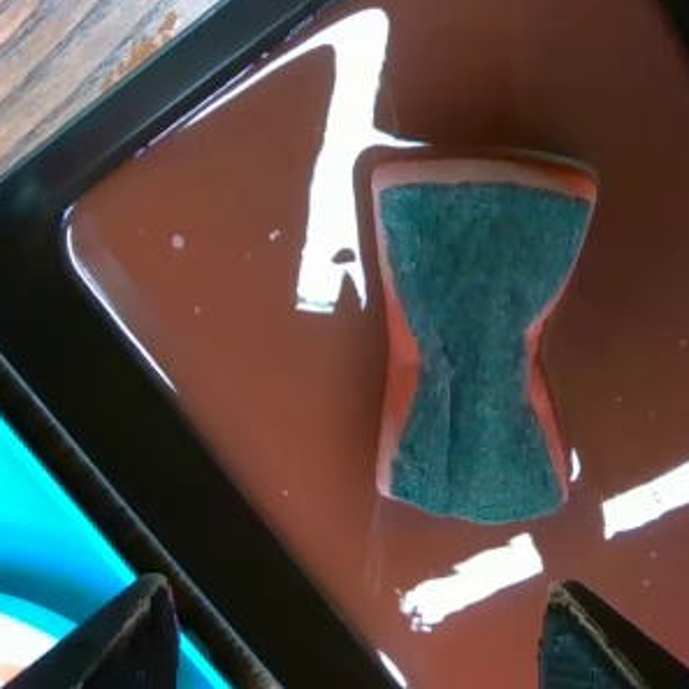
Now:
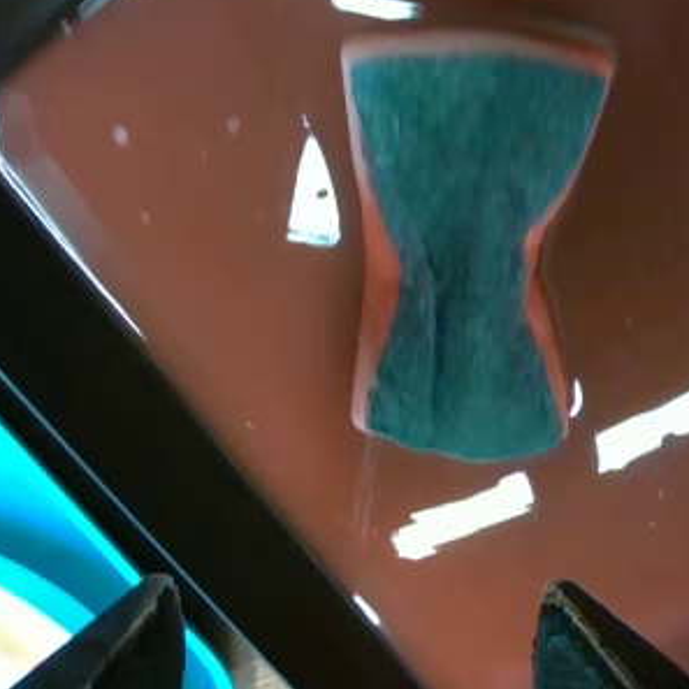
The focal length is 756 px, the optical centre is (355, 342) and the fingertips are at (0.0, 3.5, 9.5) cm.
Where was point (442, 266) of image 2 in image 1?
[455, 355]
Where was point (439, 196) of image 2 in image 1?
[453, 297]
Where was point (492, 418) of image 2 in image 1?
[500, 485]
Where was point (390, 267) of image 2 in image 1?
[411, 355]
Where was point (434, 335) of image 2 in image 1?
[449, 413]
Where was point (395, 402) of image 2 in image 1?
[415, 471]
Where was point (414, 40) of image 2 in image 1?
[430, 168]
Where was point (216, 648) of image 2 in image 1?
out of view
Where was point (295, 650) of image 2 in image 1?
out of view
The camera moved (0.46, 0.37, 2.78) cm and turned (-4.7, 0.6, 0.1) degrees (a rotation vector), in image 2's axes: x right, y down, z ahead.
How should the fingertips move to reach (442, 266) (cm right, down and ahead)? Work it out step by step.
Match in image 1: (455, 355)
Lens distortion: small
With the camera's turn undone = (455, 355) rotated by (4.7, -0.6, -0.1) degrees = (447, 293)
Disparity in y = 293 - 266 = 27 px
Pixels from centre = 293 - 342 = -49 px
Depth = (focal length * move down - pixels from centre * move ahead) / disparity = (756 * 0.37 - (-49) * 2.78) / 27 = (279.72 - (-136.22)) / 27 = 415.94 / 27 = 15.4 cm
Right of the camera = (x - centre x) * depth / focal length = (442 - 355) * 15.4 / 756 = 1.8 cm
Down from the camera = (y - centre y) * depth / focal length = (266 - 342) * 15.4 / 756 = -1.5 cm
Offset = (right, down, depth) - fingertips = (1.8, -1.5, 15.4) - (0.0, 3.5, 9.5) = (1.8, -5.0, 5.9) cm
Would the fingertips close on that exact spot? no
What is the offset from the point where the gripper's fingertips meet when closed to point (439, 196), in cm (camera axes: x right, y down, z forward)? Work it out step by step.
Match in image 1: (453, 297)
Lens distortion: small
With the camera's turn undone = (453, 297) rotated by (4.7, -0.6, -0.1) degrees = (446, 234)
Disparity in y = 234 - 196 = 38 px
Pixels from centre = 234 - 342 = -108 px
Depth = (focal length * move down - pixels from centre * move ahead) / disparity = (756 * 0.37 - (-108) * 2.78) / 38 = (279.72 - (-300.24)) / 38 = 579.96 / 38 = 15.3 cm
Right of the camera = (x - centre x) * depth / focal length = (439 - 355) * 15.3 / 756 = 1.7 cm
Down from the camera = (y - centre y) * depth / focal length = (196 - 342) * 15.3 / 756 = -3.0 cm
Offset = (right, down, depth) - fingertips = (1.7, -3.0, 15.3) - (0.0, 3.5, 9.5) = (1.7, -6.5, 5.8) cm
Would the fingertips close on that exact spot? no
